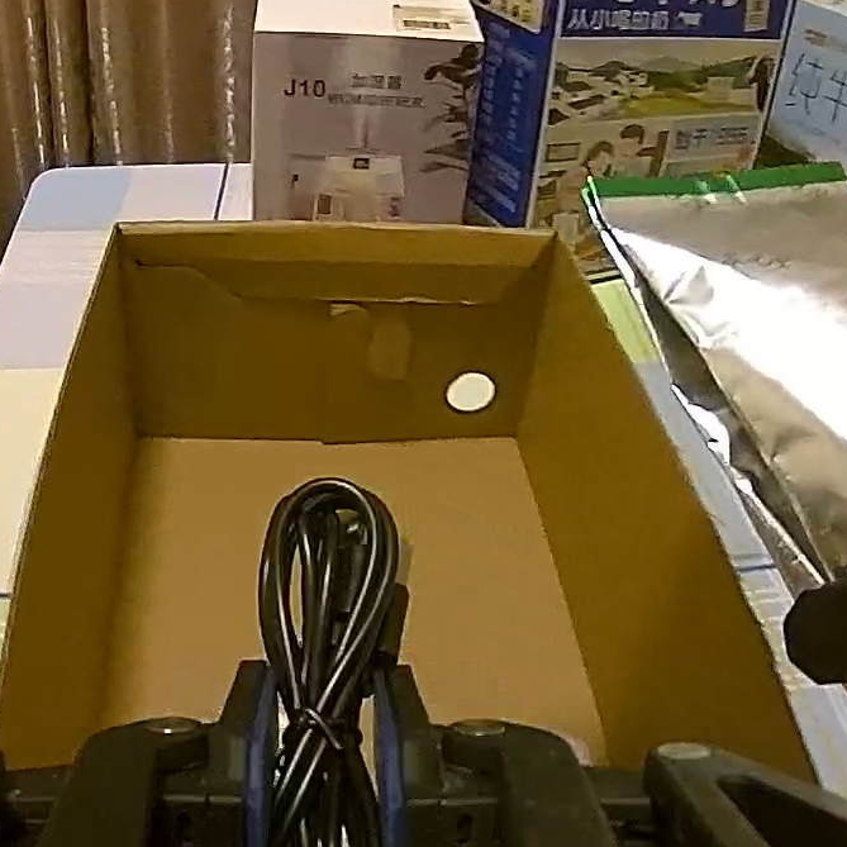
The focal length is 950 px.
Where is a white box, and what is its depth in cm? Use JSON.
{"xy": [358, 72], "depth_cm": 51.4}
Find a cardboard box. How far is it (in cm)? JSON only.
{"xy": [239, 363], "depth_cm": 46.7}
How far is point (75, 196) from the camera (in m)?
0.706
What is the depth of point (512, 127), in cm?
55.5
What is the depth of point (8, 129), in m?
1.537
